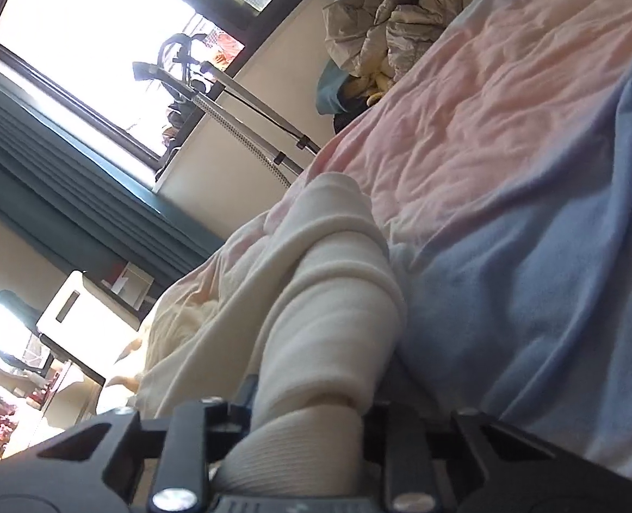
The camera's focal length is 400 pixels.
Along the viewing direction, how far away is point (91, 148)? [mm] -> 1629 millimeters
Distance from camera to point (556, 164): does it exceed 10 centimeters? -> yes
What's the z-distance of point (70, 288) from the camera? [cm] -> 127.7 centimeters
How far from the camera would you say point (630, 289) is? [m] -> 0.115 meters
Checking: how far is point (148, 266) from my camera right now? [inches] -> 74.0 inches
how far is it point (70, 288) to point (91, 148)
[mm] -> 729 millimeters
